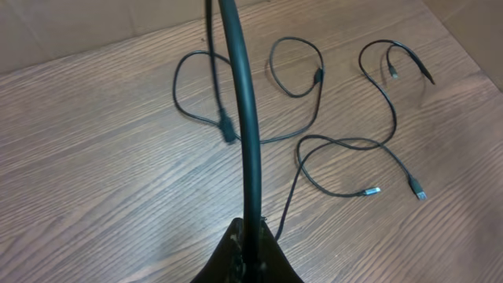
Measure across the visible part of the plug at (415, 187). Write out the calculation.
Actual span ≈ 5.2 cm
Opposite edges: (409, 176), (423, 200)
Span in pixels = sqrt((423 - 409)^2 + (200 - 176)^2) = 28 px
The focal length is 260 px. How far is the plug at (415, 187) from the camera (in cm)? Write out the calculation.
Distance from the camera = focal length * actual span / span in pixels = 260 * 5.2 / 28 = 48.3 cm
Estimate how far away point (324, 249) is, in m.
0.420
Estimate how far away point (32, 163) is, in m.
0.375
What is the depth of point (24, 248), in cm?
33.9
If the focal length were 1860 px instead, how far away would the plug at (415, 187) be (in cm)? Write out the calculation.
Distance from the camera = focal length * actual span / span in pixels = 1860 * 5.2 / 28 = 345.4 cm
